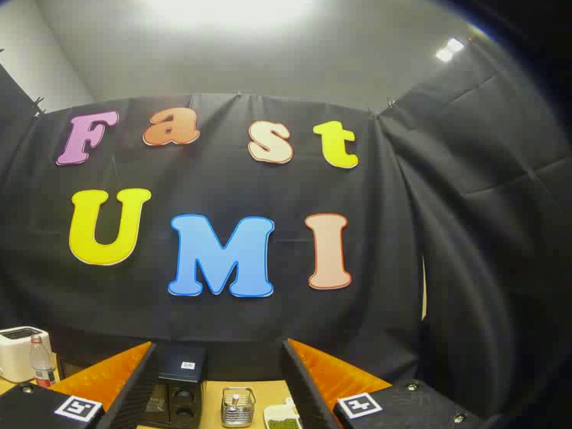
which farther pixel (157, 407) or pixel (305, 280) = pixel (305, 280)
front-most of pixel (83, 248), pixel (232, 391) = pixel (232, 391)
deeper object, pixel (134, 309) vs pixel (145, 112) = pixel (145, 112)
